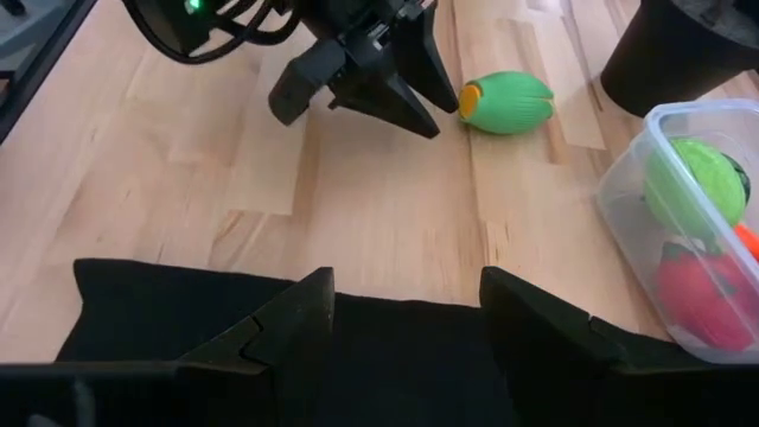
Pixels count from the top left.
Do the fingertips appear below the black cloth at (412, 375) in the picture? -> no
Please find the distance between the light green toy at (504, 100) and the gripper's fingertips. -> 0.244 meters
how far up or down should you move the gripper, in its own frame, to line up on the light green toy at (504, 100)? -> up 0.035 meters
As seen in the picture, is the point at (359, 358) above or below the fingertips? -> below
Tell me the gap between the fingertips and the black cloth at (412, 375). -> 0.130 meters
